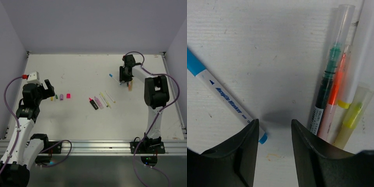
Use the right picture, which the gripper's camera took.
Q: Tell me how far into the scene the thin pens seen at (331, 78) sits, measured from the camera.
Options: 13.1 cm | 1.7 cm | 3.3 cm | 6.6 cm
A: 13.1 cm
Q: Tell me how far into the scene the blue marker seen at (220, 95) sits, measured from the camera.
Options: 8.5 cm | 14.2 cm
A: 14.2 cm
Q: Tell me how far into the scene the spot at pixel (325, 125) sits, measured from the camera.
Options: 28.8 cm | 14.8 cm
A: 14.8 cm
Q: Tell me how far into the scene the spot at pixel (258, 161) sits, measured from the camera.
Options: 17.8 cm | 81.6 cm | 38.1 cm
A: 17.8 cm
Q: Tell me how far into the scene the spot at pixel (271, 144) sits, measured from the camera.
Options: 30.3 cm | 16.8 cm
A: 16.8 cm
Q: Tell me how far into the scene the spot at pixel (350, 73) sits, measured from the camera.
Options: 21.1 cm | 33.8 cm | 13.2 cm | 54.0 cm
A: 13.2 cm
